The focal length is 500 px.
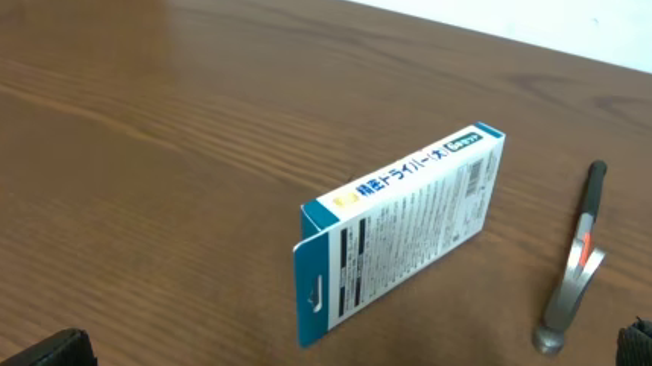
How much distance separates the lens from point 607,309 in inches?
11.22

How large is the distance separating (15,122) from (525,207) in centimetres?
39.7

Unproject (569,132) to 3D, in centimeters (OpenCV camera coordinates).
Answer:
(22.1, -4.6, 42.8)

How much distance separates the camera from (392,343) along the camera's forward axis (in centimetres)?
26.7

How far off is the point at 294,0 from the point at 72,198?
390mm

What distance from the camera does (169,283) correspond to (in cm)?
29.4

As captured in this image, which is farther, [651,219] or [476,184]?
[651,219]

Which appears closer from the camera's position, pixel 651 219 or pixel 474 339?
pixel 474 339

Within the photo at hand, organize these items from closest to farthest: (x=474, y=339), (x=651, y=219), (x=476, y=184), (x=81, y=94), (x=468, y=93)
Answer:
(x=474, y=339), (x=476, y=184), (x=651, y=219), (x=81, y=94), (x=468, y=93)

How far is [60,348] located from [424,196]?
200mm

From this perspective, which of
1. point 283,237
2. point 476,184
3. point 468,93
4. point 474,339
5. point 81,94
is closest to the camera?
point 474,339

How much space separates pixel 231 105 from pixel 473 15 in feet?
1.06

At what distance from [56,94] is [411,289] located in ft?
1.13

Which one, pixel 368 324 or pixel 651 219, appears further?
pixel 651 219

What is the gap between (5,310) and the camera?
0.913ft

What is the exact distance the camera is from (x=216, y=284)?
0.963 ft

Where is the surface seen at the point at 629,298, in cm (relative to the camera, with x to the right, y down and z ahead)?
(19.0, 7.2, 29.1)

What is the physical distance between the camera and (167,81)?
0.46m

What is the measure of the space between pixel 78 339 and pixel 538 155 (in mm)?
384

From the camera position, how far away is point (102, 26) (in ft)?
1.78

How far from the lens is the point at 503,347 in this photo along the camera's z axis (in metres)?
0.27

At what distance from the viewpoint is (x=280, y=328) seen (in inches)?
10.73

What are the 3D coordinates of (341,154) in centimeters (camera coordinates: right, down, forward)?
(1.3, -2.3, 39.2)
